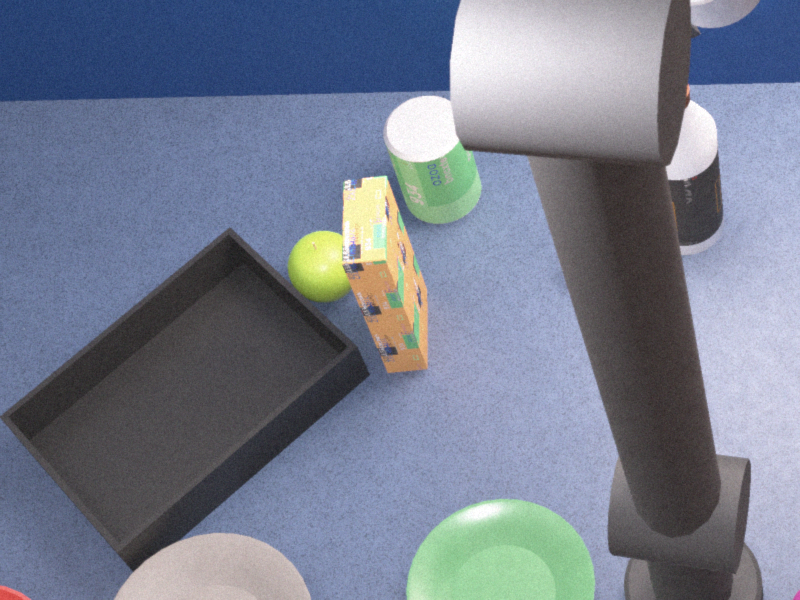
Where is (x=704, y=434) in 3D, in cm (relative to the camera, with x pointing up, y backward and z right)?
(-8.6, -114.2, 19.4)

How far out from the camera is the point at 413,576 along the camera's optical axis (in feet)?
4.890

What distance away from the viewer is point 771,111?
168.6cm

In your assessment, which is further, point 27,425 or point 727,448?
point 27,425

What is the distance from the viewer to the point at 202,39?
1753 mm

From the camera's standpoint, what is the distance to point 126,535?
158.5cm

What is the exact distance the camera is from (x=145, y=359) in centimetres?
167.8

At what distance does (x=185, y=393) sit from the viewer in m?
1.650

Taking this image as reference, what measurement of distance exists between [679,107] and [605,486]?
2.487ft

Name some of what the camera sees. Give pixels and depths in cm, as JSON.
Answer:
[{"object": "bin", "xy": [186, 397], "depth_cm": 164.8}, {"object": "can", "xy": [431, 161], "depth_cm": 160.5}]

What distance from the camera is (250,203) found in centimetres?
175.2

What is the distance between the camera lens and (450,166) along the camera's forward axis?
1.622 meters

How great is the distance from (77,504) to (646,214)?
0.824m

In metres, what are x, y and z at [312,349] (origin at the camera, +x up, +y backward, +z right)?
(-0.046, -1.647, -0.081)

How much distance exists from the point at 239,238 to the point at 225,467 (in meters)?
0.232

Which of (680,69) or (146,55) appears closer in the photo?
(680,69)

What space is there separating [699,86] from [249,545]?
0.616 metres
